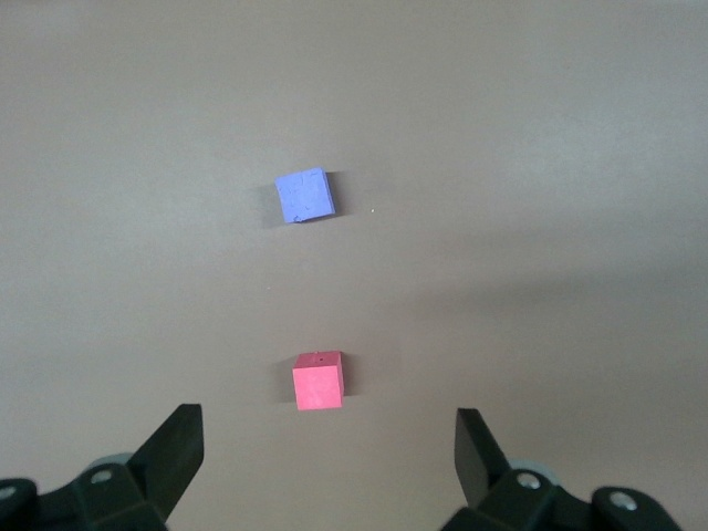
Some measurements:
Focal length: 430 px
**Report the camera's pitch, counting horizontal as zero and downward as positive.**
Around 83 degrees

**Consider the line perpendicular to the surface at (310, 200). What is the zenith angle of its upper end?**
Around 2 degrees

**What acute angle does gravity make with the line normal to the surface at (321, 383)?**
Around 5 degrees

